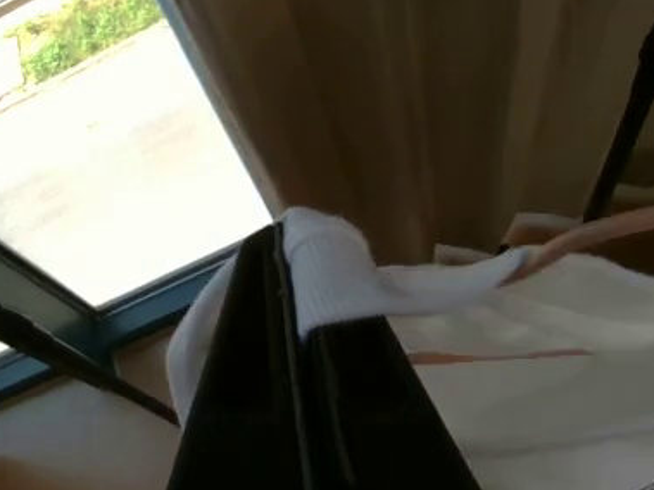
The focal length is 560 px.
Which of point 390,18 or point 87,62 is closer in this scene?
point 390,18

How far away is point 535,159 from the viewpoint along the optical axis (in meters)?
1.223

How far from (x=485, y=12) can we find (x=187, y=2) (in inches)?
15.97

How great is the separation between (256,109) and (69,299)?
880 millimetres

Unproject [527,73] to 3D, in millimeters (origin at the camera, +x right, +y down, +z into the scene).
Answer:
(292, -254, 898)

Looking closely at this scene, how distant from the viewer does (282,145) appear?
0.875m

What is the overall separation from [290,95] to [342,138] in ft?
0.552

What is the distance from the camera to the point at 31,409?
4.815 feet

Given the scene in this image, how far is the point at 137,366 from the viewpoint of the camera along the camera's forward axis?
1468 mm

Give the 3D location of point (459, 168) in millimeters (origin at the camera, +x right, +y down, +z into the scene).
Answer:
(245, -145, 1123)

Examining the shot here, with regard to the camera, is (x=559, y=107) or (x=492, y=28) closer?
(x=492, y=28)

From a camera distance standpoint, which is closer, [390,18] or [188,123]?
[390,18]

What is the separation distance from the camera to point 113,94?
40.51 inches

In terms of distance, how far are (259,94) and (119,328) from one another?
0.957 metres

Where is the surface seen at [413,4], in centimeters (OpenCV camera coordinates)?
(11.1, -32.0, 78.7)

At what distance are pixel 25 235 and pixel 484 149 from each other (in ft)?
3.240

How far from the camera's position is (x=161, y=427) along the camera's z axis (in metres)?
1.363

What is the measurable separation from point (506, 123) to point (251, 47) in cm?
47.2

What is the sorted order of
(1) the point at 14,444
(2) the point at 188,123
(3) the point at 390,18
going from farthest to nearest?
(1) the point at 14,444, (2) the point at 188,123, (3) the point at 390,18

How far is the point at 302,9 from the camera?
0.734 metres

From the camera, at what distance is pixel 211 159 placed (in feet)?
4.159

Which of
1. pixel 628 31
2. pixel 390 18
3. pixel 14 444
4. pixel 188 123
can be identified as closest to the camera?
pixel 390 18

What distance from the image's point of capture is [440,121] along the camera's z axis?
3.310 feet
